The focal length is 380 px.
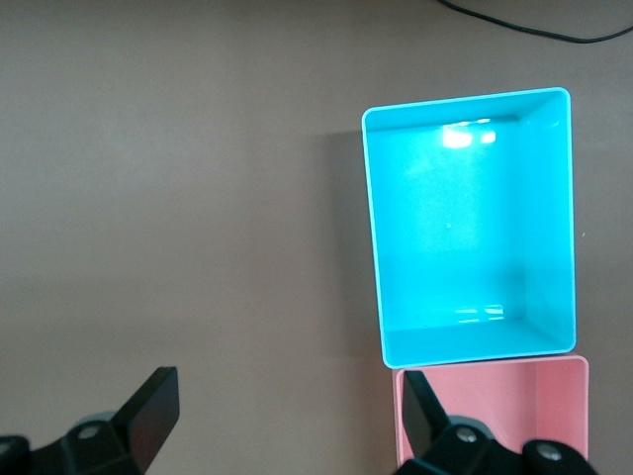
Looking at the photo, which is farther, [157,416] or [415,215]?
[415,215]

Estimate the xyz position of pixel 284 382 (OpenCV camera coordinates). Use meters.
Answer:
(-0.053, 0.220, 0.586)

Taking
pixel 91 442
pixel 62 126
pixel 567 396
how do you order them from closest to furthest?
pixel 91 442, pixel 567 396, pixel 62 126

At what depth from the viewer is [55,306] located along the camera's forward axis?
582mm

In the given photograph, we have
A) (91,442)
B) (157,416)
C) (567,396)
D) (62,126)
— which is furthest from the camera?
(62,126)

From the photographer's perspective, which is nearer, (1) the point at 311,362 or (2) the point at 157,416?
(2) the point at 157,416

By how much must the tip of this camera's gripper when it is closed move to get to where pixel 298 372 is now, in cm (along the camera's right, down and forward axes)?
(-2.1, 14.4, 42.0)

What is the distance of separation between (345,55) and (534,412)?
60.1 cm

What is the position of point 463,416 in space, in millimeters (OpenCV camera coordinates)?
(220, 270, 580)

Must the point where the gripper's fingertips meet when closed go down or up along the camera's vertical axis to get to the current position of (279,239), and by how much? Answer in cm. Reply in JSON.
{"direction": "up", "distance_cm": 5.8}

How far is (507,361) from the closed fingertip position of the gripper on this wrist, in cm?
41.1

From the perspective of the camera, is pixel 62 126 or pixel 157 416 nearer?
pixel 157 416

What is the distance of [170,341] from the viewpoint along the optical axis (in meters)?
0.583

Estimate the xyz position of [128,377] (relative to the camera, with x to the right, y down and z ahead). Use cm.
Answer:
(-29.7, 21.5, 59.1)

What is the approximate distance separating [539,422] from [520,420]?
27mm

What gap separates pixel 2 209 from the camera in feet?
1.863

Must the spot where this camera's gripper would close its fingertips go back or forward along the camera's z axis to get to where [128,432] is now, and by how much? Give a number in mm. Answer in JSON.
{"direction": "back", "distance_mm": 51}

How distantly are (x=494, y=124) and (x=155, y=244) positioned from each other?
52.1 centimetres

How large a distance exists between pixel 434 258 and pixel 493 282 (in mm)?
94

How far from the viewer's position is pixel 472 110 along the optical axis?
0.490m

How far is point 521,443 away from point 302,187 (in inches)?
20.46

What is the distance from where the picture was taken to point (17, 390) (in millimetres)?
596

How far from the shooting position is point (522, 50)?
0.528m

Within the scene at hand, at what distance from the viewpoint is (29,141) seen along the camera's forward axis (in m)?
0.556

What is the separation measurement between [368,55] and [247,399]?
1.768ft

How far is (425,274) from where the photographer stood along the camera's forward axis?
1.853 feet

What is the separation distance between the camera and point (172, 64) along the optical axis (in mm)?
541
